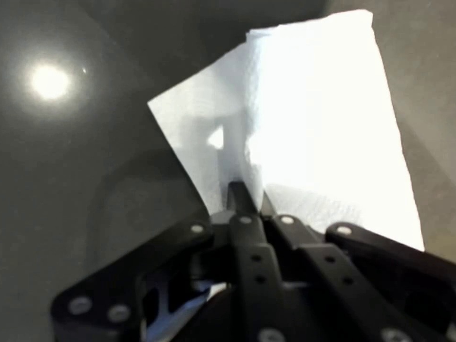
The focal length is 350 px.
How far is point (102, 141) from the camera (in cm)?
16.6
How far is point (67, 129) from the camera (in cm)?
16.5
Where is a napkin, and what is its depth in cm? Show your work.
Pixel: (276, 121)
Endpoints: (188, 174), (397, 126)
Size in the image = √((397 - 188)² + (174 - 126)²) = 214 px
Actual size ≈ 10.0 cm
Distance = focal length · actual size / size in the image = 350 · 10.0 / 214 = 16.4 cm
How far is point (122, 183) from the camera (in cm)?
17.0
